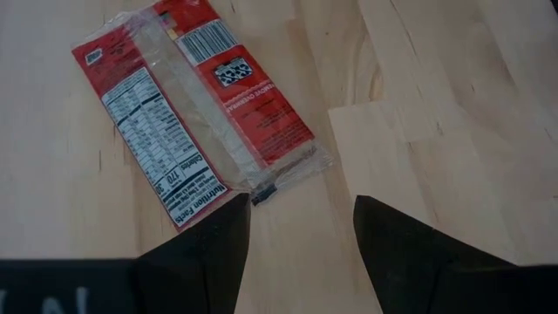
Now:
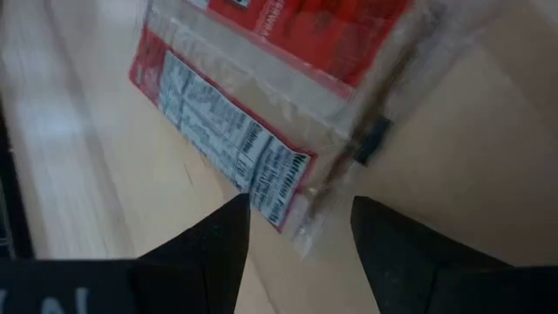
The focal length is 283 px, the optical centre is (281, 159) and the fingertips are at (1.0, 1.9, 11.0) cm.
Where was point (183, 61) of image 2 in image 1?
[156, 84]
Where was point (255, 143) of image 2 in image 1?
[192, 166]
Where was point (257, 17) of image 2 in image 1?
[231, 98]
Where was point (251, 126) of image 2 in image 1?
[196, 155]
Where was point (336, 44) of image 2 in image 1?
[266, 138]
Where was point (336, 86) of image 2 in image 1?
[259, 159]
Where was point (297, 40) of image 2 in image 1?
[247, 124]
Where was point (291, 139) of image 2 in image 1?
[220, 174]
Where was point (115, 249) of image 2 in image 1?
out of view
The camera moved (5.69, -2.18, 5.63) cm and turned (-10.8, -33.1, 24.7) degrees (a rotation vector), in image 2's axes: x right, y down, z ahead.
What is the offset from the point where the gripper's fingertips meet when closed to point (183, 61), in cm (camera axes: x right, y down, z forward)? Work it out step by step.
In image 1: (156, 84)
Lens distortion: small
Corrected for the turn = (156, 84) rotated by (10.8, 33.1, -24.7) degrees = (291, 58)
Parallax in x = 291 - 183 = 108 px
Pixels from centre = 291 - 281 = 10 px
Depth = (focal length × move right - pixels from centre × move ahead) / parallax = (283 × 5.69 - 10 × 5.63) / 108 = (1610.27 - 56.3) / 108 = 1553.97 / 108 = 14.4 cm
Right of the camera = (x - centre x) × depth / focal length = (183 - 281) × 14.4 / 283 = -5.0 cm
Down from the camera = (y - centre y) × depth / focal length = (61 - 159) × 14.4 / 283 = -5.0 cm
From the fingertips = (right, down, depth) - fingertips = (-5.0, -5.0, 14.4) - (1.0, 1.9, 11.0) = (-6.0, -6.9, 3.4) cm
If I closed now, would that point be between the fingertips? no
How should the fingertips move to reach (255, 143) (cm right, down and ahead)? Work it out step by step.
In image 1: (192, 166)
Lens distortion: small
Corrected for the turn = (192, 166) rotated by (10.8, 33.1, -24.7) degrees = (355, 113)
Parallax in x = 355 - 255 = 100 px
Pixels from centre = 355 - 281 = 74 px
Depth = (focal length × move right - pixels from centre × move ahead) / parallax = (283 × 5.69 - 74 × 5.63) / 100 = (1610.27 - 416.62) / 100 = 1193.65 / 100 = 11.9 cm
Right of the camera = (x - centre x) × depth / focal length = (255 - 281) × 11.9 / 283 = -1.1 cm
Down from the camera = (y - centre y) × depth / focal length = (143 - 159) × 11.9 / 283 = -0.7 cm
From the fingertips = (right, down, depth) - fingertips = (-1.1, -0.7, 11.9) - (1.0, 1.9, 11.0) = (-2.1, -2.6, 0.9) cm
If I closed now, would that point be between the fingertips? no
